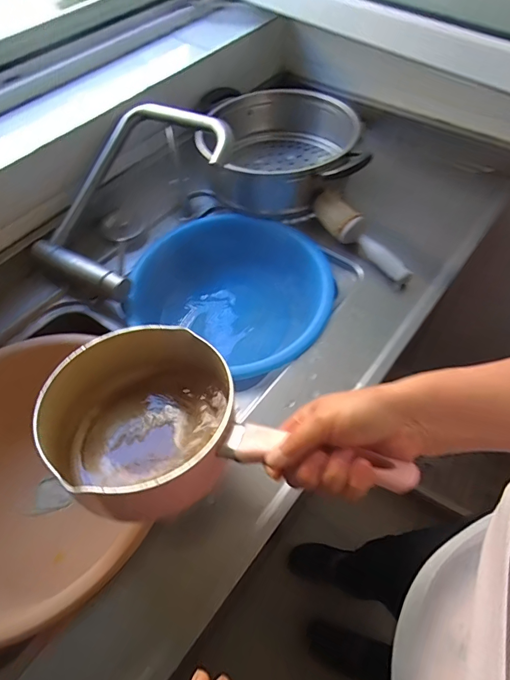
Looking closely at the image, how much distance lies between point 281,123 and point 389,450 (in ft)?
2.453

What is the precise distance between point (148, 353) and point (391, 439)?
0.887ft

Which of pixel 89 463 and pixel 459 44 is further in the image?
pixel 459 44

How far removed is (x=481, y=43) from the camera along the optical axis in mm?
565

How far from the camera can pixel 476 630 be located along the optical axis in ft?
0.764

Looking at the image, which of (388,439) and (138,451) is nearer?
(388,439)

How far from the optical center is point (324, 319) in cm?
62.0

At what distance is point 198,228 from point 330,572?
93.5 cm

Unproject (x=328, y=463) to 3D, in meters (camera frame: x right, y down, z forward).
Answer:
(0.055, 0.094, 0.314)

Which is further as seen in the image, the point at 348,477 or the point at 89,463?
the point at 89,463

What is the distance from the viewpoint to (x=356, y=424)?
0.306m

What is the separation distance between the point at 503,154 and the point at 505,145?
16 millimetres

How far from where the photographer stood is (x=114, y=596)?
49.8 centimetres

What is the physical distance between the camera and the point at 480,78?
58.8cm

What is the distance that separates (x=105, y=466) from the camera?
42.0cm

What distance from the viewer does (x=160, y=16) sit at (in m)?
0.778

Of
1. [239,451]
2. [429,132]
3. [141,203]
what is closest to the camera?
[239,451]

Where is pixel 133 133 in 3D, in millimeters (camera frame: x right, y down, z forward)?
(-207, -352, 673)

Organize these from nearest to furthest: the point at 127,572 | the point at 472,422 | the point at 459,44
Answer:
the point at 472,422 → the point at 127,572 → the point at 459,44

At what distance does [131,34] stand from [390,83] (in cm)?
52.8

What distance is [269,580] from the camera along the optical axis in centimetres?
108.4

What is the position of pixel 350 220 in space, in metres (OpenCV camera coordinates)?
(0.157, -0.197, 0.663)

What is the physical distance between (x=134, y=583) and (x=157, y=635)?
6.2 cm
